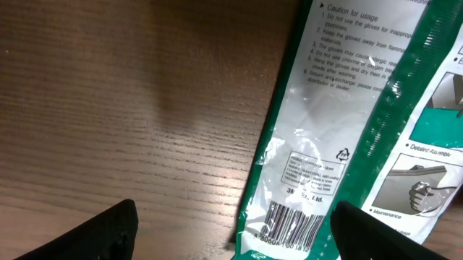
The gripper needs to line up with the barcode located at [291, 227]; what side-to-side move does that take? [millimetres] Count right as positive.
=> +39
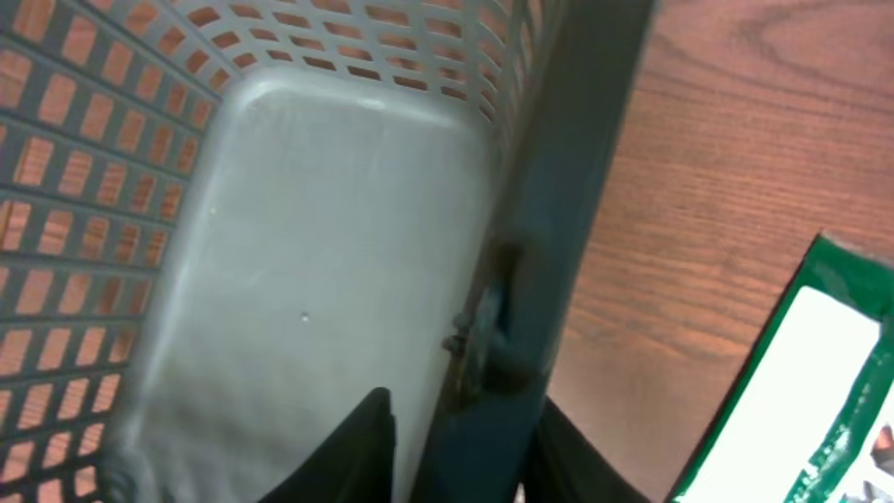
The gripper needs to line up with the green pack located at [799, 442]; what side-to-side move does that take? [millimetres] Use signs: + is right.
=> +241
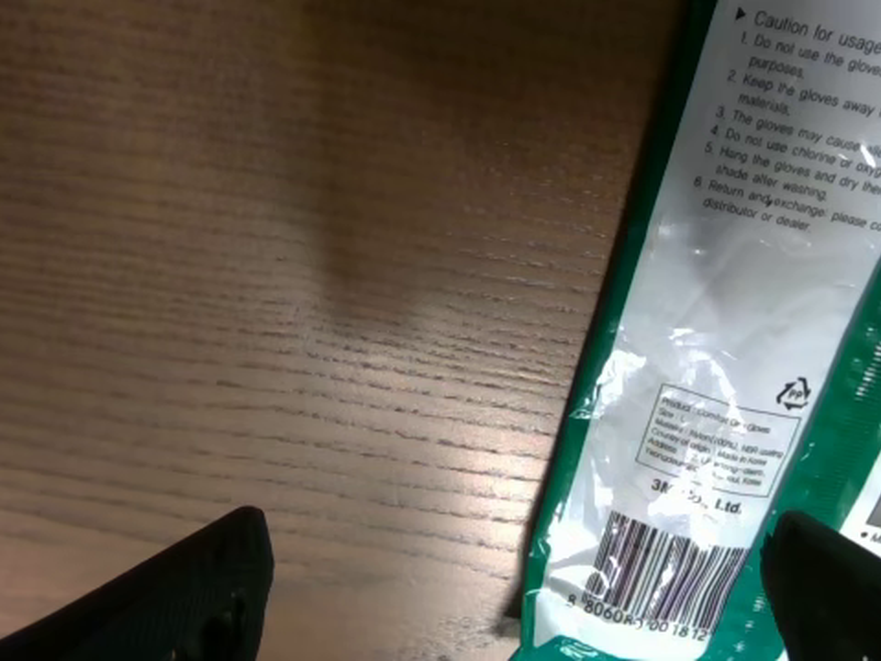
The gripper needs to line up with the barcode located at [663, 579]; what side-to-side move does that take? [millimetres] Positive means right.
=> +39
